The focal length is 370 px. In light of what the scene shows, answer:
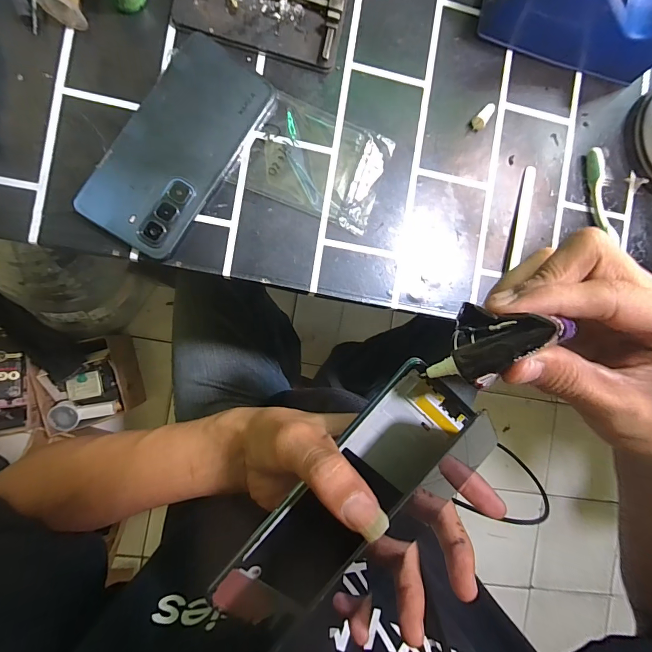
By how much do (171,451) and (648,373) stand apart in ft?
0.886

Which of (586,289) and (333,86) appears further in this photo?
(333,86)

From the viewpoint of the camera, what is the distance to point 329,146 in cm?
30.8

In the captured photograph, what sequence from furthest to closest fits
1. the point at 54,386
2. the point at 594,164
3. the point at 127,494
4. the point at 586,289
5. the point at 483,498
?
the point at 54,386
the point at 594,164
the point at 127,494
the point at 483,498
the point at 586,289

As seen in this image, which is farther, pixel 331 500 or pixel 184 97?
pixel 184 97

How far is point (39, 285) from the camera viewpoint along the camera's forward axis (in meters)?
0.703

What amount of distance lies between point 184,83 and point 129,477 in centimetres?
29.0

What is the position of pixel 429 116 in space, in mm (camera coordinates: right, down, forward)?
(90, -181, 321)

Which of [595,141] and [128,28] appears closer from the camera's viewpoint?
[128,28]

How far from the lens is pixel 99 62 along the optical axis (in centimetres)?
28.5

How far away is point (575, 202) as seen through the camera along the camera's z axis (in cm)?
34.2

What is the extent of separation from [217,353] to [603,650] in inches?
19.02

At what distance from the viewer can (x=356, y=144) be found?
0.308 metres

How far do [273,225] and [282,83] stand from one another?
4.49 inches

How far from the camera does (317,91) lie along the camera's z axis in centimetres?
30.7

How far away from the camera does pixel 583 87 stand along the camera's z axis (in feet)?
1.113

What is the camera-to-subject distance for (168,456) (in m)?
0.253

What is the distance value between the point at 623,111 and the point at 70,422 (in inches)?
43.98

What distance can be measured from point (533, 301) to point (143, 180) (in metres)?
0.273

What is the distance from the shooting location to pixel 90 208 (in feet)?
0.887

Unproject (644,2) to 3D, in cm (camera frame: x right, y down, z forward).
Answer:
(25.2, -25.7, 29.4)

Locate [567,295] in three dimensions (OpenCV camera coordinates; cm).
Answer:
(9.4, -1.2, 14.5)

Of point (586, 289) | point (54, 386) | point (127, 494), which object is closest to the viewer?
point (586, 289)
